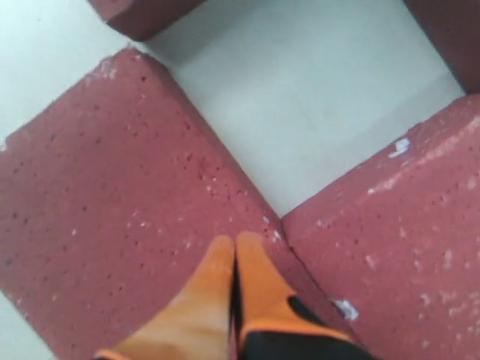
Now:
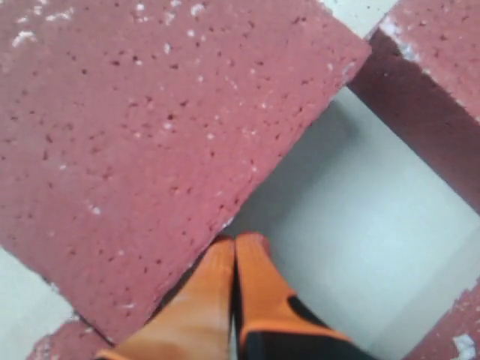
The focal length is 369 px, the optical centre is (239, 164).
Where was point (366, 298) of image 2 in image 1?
[340, 114]
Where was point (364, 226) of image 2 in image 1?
[352, 57]
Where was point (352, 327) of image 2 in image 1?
[324, 134]
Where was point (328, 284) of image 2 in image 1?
[313, 98]
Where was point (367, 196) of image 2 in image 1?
[361, 33]
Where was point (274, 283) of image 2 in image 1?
on the gripper
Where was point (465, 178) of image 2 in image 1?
[442, 20]
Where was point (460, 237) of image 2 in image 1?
[429, 79]
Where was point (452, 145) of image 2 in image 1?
out of view
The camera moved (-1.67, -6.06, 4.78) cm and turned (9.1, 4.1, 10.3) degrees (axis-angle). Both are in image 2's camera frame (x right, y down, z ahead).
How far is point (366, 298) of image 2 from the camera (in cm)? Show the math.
Match in image 1: (340, 114)
Lens distortion: small
Without the rotation = (340, 114) rotated by (-9.1, -4.1, -10.3) degrees = (306, 159)
Shift in y = 159 - 298 = -139 px
Pixels from centre = 159 - 164 = -5 px
Depth = (focal length × move down - pixels from centre × move ahead) / shift = (369 × (-6.06) - (-5) × 4.78) / (-139) = (-2236.14 - (-23.9)) / (-139) = -2212.24 / (-139) = 15.9 cm
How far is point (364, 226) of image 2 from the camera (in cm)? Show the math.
Match in image 1: (352, 57)
Lens distortion: small
Without the rotation = (352, 57) rotated by (-9.1, -4.1, -10.3) degrees = (306, 104)
Shift in y = 104 - 226 = -122 px
Pixels from centre = 104 - 164 = -60 px
Depth = (focal length × move down - pixels from centre × move ahead) / shift = (369 × (-6.06) - (-60) × 4.78) / (-122) = (-2236.14 - (-286.8)) / (-122) = -1949.34 / (-122) = 16.0 cm
